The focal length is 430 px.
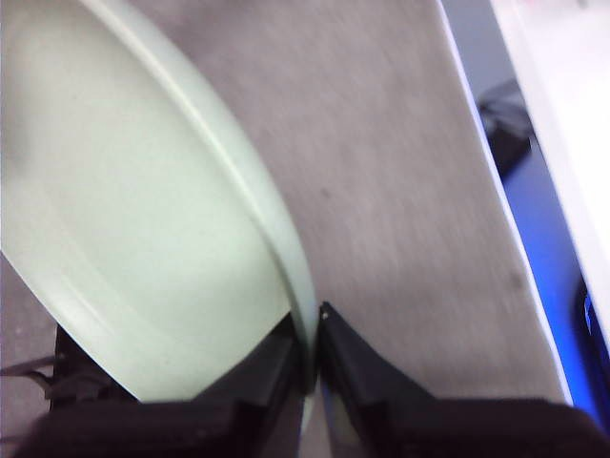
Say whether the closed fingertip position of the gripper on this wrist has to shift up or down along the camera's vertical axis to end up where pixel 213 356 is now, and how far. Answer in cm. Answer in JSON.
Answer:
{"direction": "down", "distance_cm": 2.2}

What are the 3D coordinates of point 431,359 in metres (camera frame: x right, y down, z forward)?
(0.080, 0.087, 0.291)

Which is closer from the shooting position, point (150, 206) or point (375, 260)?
point (150, 206)

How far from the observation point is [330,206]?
360mm

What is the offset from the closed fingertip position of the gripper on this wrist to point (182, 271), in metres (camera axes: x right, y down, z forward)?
(-0.045, -0.013, 0.016)

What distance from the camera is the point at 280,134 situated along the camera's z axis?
40.9cm

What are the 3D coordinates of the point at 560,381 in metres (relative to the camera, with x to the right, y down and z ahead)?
(0.145, 0.088, 0.253)

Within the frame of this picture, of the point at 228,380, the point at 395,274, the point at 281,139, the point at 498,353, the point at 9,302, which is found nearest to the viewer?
the point at 228,380

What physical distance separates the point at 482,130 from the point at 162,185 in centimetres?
25.5

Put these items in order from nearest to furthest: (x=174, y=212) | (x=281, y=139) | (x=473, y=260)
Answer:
(x=174, y=212)
(x=473, y=260)
(x=281, y=139)

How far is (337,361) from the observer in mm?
94

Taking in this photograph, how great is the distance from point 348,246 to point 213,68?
27.7cm

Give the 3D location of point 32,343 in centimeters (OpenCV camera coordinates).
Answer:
(-34.7, 14.2, 53.9)

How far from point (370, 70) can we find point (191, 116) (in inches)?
12.67

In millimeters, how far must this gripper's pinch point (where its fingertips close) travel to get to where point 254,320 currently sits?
21

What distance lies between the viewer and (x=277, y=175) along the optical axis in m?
0.399

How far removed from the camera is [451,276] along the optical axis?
29.8cm

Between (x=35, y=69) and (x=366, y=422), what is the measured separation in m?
0.136

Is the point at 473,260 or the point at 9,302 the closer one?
the point at 473,260

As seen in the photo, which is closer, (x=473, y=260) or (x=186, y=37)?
(x=473, y=260)

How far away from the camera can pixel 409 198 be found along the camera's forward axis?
0.326 meters

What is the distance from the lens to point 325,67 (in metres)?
0.399

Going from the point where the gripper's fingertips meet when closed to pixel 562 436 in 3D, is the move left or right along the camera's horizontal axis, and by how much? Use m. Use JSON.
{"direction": "right", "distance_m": 0.030}

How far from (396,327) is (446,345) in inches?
1.43

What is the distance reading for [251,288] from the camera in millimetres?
134

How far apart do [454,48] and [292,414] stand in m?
0.321

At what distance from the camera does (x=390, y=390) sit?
0.081 m
